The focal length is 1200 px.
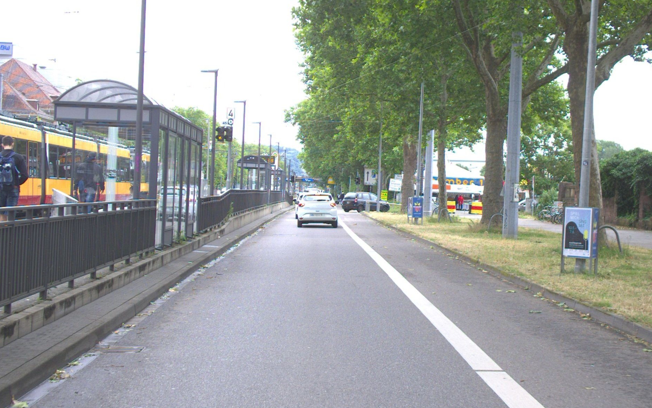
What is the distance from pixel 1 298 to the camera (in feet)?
33.6

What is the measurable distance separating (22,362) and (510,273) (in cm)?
1334

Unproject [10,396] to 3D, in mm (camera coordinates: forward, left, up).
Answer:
(8264, 2179, -1322)

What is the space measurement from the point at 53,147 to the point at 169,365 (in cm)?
3834

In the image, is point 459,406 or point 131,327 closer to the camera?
point 459,406

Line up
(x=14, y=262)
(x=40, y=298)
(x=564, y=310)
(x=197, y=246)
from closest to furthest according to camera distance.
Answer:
(x=14, y=262), (x=40, y=298), (x=564, y=310), (x=197, y=246)

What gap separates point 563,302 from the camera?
16.7 m

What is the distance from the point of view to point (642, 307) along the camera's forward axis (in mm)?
15157

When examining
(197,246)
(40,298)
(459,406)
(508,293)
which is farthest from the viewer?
(197,246)

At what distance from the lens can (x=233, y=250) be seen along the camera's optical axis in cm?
2933

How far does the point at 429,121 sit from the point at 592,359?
176 feet

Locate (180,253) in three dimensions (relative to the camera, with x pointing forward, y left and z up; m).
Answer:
(22.22, 2.70, -0.92)

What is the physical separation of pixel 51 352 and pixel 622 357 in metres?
5.34

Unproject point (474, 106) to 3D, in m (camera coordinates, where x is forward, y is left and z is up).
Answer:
(56.60, -7.05, 4.60)

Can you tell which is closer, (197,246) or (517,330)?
(517,330)

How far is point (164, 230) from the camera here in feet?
67.7

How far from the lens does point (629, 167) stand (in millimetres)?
59362

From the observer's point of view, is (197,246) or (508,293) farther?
(197,246)

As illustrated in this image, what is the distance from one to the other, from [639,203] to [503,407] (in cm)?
5320

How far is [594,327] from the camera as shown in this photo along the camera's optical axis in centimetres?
1403

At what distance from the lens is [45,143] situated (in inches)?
1799

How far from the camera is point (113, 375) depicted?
32.6 ft

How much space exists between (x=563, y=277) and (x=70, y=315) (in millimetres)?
11037
